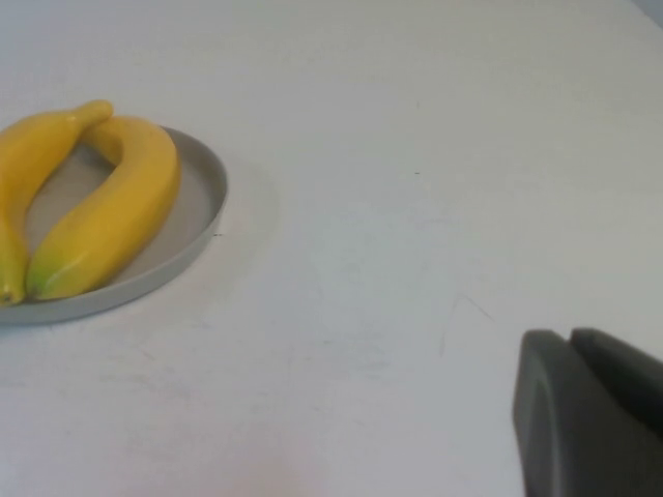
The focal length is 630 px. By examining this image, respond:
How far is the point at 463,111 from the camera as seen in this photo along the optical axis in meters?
0.501

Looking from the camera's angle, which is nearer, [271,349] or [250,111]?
[271,349]

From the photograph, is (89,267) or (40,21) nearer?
(89,267)

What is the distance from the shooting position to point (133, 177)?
363 millimetres

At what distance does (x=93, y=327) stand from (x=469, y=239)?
21.6cm

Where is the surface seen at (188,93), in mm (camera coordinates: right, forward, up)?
(-117, 520, 139)

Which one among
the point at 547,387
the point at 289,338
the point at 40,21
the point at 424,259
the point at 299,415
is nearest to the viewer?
the point at 547,387

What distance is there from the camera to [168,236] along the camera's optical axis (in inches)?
14.68

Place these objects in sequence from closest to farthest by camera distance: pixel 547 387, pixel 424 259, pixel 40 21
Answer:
pixel 547 387 < pixel 424 259 < pixel 40 21

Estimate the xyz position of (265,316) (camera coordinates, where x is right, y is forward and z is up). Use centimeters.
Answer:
(-3.3, 32.7, -2.8)

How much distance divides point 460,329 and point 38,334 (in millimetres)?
212

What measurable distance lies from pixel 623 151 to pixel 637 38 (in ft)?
0.766

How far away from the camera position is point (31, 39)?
1.975ft

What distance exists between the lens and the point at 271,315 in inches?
12.91

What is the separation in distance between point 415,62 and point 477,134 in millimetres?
133

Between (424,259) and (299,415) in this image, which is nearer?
(299,415)

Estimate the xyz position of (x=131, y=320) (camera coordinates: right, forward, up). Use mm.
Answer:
(-102, 325, -30)

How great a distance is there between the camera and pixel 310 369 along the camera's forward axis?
301 mm

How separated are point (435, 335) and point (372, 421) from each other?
0.204ft

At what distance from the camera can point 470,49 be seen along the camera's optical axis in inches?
23.42

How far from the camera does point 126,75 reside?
545mm

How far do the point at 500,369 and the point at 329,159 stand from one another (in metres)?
0.205

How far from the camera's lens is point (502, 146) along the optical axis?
460 millimetres
